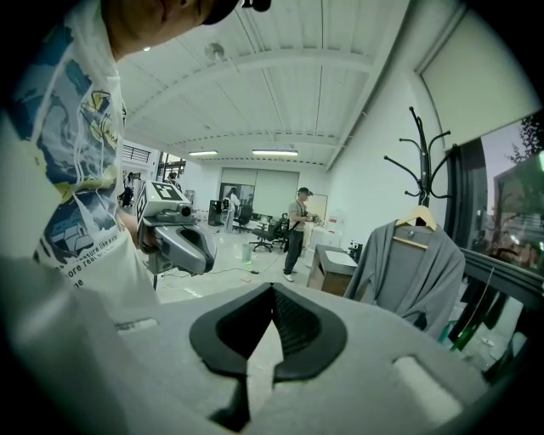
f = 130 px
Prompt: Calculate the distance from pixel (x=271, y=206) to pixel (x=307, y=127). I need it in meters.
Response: ~2.87 m

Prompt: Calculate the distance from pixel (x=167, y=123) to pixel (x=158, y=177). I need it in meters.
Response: ~3.28 m

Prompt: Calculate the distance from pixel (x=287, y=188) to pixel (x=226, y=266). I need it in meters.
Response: ~3.36 m

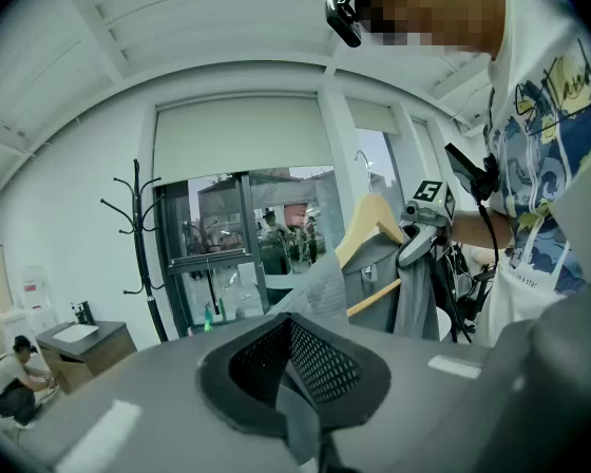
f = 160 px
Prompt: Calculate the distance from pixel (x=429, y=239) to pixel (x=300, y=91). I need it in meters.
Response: ~1.76 m

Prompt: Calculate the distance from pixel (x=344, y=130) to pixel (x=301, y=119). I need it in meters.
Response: ~0.41 m

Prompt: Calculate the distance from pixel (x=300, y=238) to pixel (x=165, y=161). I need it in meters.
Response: ~1.35 m

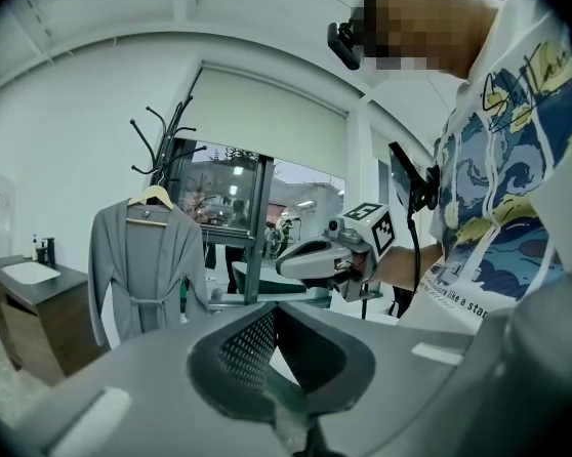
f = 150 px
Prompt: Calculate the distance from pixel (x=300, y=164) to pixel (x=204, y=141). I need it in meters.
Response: ~0.79 m

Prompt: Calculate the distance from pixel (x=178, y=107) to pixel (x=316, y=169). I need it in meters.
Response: ~1.11 m

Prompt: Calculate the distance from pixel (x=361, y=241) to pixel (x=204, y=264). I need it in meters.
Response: ~0.66 m

